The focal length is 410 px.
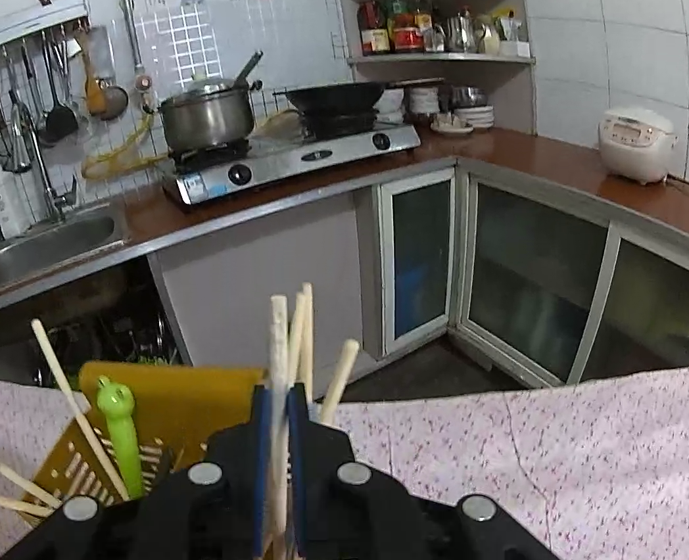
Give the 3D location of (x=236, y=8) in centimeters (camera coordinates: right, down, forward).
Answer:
(-33.8, -96.5, 116.0)

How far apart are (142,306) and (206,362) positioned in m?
0.388

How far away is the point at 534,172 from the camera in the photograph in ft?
3.222

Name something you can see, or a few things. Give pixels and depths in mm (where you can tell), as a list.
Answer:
- whitish chopstick (279, 345)
- leaning chopstick (70, 398): 189 mm
- frog utensil (121, 424): 167 mm

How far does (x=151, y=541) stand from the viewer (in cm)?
5.2

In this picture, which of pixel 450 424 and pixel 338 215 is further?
pixel 338 215

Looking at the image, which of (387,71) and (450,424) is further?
(387,71)

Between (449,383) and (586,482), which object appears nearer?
(586,482)

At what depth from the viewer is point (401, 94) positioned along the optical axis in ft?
5.023

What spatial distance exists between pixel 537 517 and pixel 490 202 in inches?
41.25

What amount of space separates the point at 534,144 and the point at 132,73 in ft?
4.590

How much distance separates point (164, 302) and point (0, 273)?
44.8cm

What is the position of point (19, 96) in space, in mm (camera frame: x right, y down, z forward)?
(-957, -583, 840)

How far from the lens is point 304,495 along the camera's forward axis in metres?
0.076

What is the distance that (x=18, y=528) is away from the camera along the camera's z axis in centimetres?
21.6

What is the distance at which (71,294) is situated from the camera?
76.9cm

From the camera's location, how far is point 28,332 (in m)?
0.731

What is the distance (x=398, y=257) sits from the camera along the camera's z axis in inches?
47.48
